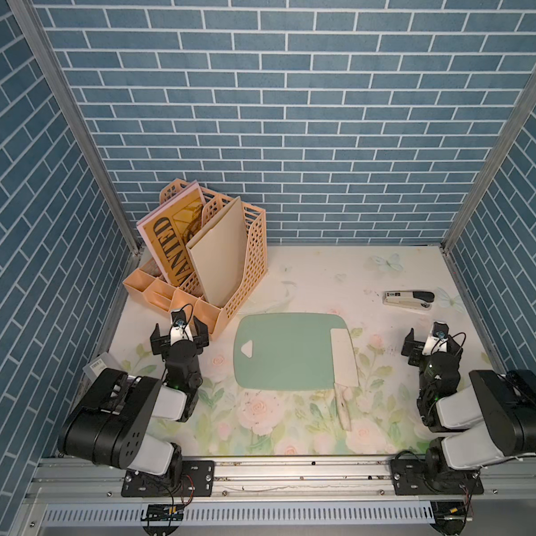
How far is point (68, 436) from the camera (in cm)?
43.9
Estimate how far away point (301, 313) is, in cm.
105.1
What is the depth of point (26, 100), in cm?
73.8
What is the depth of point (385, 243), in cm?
126.6
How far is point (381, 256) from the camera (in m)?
1.208
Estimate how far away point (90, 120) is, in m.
0.914
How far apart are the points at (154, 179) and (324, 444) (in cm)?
92.2
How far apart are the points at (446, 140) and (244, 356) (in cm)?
86.2
